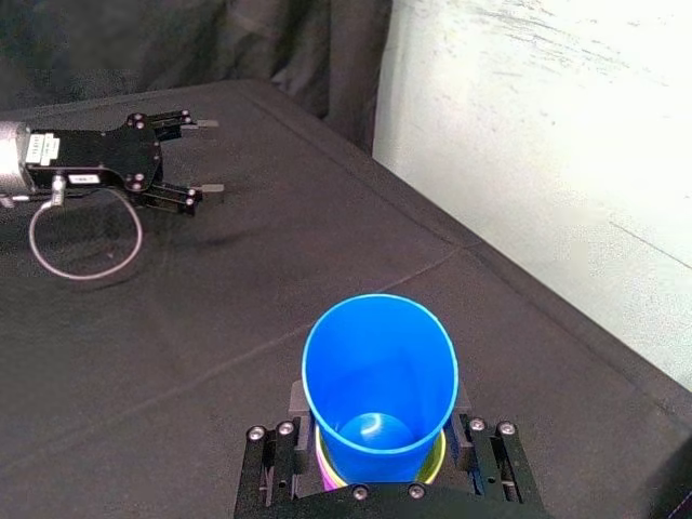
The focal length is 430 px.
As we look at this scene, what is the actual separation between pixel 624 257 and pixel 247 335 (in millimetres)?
561

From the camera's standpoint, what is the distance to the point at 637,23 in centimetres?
52.0

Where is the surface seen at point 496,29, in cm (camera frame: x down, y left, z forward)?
(-38.3, -23.7, 68.2)

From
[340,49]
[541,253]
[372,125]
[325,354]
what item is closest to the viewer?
[325,354]

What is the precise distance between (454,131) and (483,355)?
58.5 centimetres

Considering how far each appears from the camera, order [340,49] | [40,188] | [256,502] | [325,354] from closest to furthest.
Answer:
[256,502] < [325,354] < [40,188] < [340,49]

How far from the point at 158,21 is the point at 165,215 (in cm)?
40.3

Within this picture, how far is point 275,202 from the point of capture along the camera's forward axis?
51.5 centimetres

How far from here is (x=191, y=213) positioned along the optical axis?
365 mm

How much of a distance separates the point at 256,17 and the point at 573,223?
64.7 centimetres

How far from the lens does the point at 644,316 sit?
2.051ft

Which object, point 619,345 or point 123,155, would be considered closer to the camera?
point 123,155

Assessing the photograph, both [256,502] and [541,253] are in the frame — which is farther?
[541,253]

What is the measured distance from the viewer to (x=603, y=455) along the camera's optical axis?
1.006 feet

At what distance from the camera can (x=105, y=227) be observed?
1.489ft

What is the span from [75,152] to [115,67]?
0.442 m

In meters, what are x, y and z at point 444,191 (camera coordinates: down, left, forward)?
(-0.159, -0.202, 0.910)

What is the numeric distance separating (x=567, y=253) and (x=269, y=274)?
0.524m

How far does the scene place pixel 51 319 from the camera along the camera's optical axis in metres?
0.361

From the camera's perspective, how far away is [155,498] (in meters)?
0.264

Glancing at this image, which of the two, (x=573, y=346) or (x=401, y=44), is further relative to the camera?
(x=401, y=44)

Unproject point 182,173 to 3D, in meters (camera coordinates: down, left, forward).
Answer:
(-0.120, 0.217, 0.548)

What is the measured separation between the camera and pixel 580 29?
577 mm
